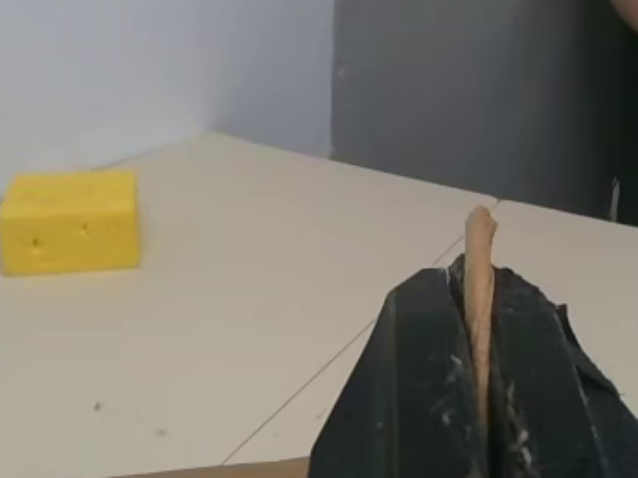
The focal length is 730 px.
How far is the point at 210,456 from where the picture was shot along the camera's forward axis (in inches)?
16.07

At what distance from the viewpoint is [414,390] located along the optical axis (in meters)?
0.066

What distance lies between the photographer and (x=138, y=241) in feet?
2.119

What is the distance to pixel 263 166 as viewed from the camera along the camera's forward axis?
82.9 centimetres

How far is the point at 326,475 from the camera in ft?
0.209

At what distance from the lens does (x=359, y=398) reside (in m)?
0.069

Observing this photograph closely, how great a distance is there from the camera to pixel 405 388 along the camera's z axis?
0.216 feet
